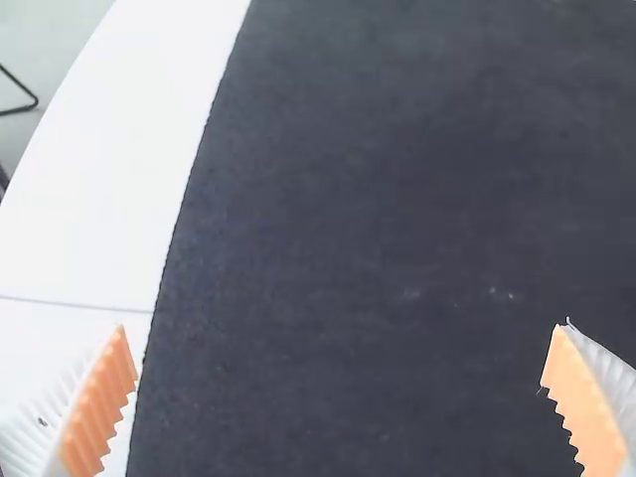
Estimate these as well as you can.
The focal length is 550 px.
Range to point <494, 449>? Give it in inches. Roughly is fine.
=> 15 in
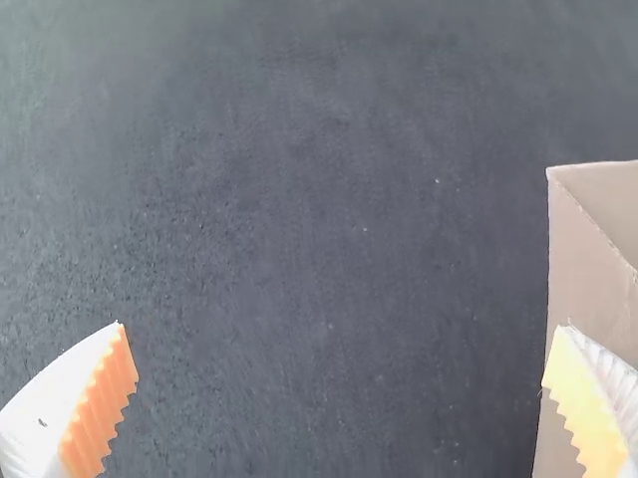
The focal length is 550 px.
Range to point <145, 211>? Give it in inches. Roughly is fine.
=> 13 in
